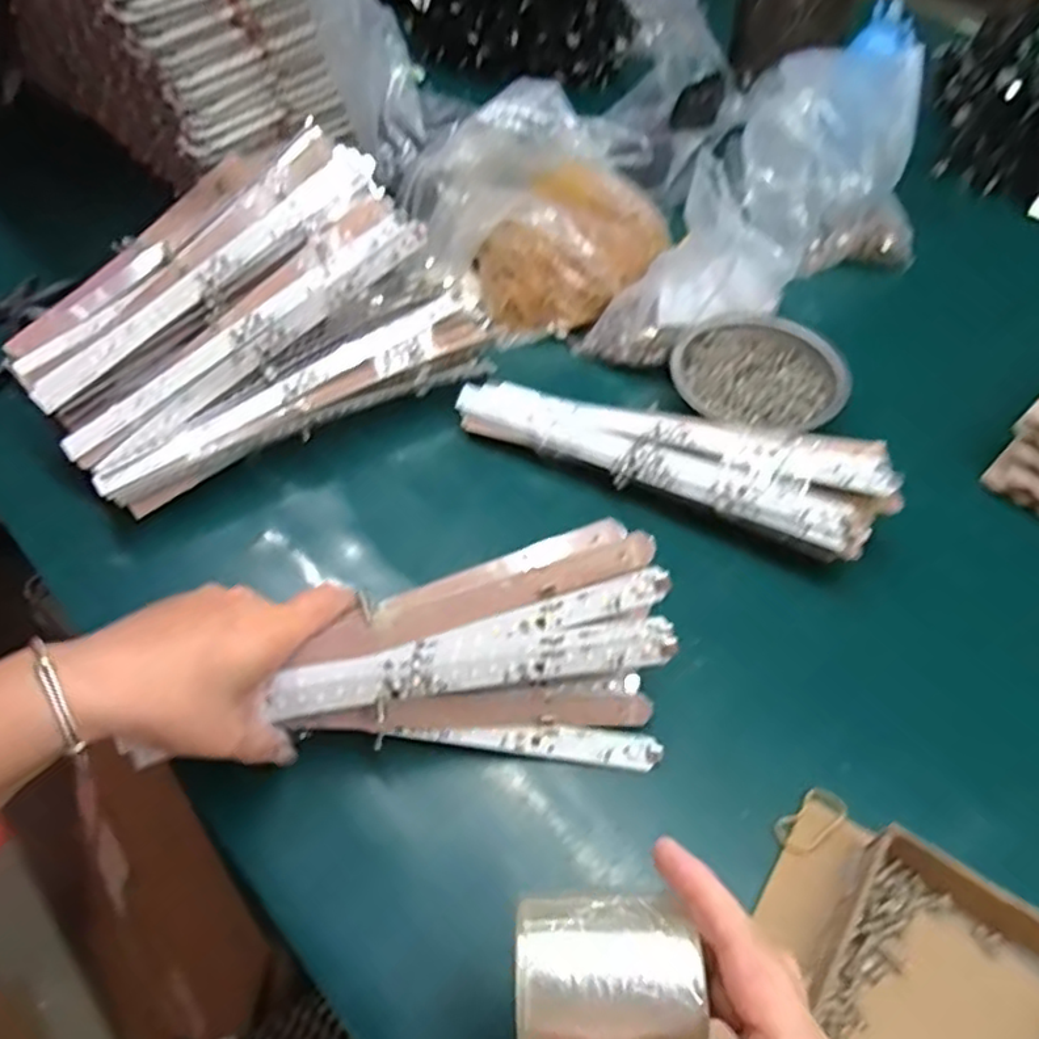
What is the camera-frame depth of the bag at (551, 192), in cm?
66.5
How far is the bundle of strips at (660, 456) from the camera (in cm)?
53.3
